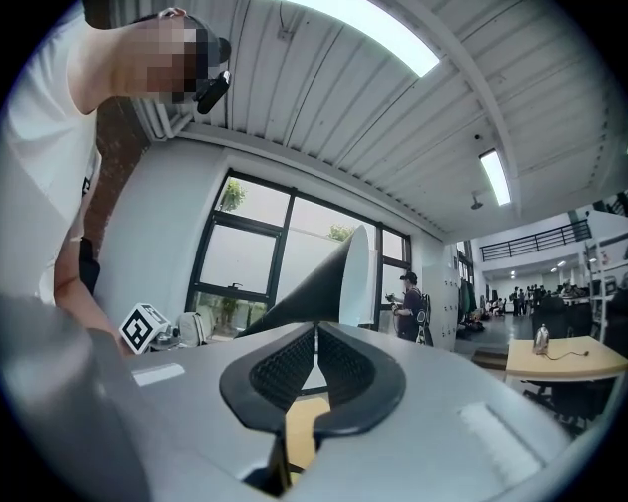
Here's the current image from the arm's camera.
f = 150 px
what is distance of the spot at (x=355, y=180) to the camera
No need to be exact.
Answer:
206cm
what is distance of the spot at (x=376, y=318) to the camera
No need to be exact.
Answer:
225cm
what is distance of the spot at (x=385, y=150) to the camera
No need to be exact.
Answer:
152cm
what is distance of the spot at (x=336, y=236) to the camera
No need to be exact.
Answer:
232cm
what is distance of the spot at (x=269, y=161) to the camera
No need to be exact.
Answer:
169cm
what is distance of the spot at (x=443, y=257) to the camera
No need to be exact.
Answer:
312cm
